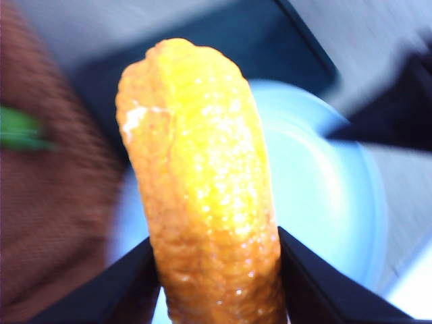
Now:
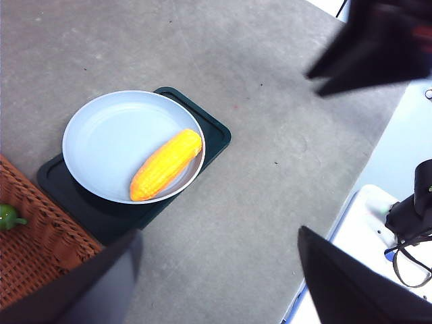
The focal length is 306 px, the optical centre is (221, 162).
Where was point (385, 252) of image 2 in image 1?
out of view
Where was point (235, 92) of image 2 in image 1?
[353, 13]
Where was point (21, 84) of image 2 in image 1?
out of view
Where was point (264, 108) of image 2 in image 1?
[386, 47]
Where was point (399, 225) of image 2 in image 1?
out of view
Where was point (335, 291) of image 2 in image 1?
on the gripper
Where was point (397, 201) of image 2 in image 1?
out of view
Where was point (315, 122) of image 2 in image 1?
out of view
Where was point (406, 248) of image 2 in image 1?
out of view
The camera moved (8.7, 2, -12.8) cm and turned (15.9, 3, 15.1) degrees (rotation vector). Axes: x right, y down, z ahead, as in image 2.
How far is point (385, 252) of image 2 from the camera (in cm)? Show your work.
In image 1: out of view, so can't triangulate
Estimated depth ≈ 47.3 cm
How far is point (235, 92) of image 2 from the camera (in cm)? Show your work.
In image 1: (353, 13)
Lens distortion: small
Corrected for the turn = (353, 13) rotated by (-15.9, -3, -15.1) degrees = (295, 85)
Disparity in x = 295 - 235 = 60 px
Pixels from centre = 295 - 221 = 74 px
Depth = (focal length * move right - pixels from centre * move ahead) / disparity = (306 * 8.7 - 74 * (-12.8)) / 60 = (2662.2 - (-947.2)) / 60 = 3609.4 / 60 = 60.2 cm
